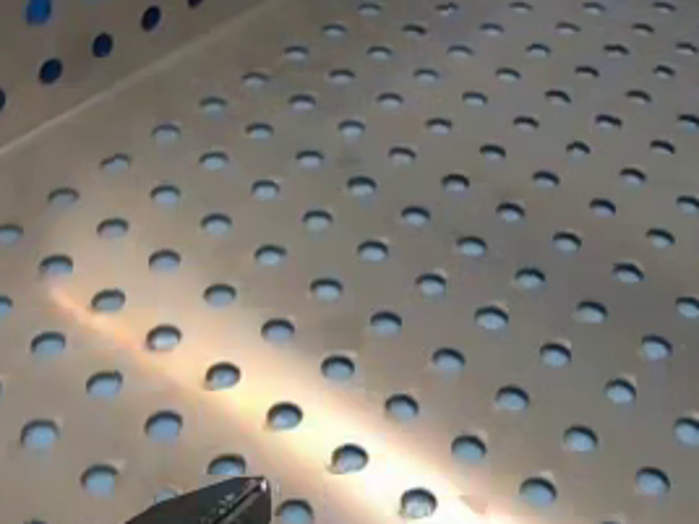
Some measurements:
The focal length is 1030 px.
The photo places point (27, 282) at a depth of 9.8 inches.
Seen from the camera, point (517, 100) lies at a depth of 12.2 inches.
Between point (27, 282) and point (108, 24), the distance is 2.9 inches.
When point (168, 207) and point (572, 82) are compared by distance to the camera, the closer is point (168, 207).
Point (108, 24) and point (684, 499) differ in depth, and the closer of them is point (684, 499).
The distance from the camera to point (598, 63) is 12.8 inches.
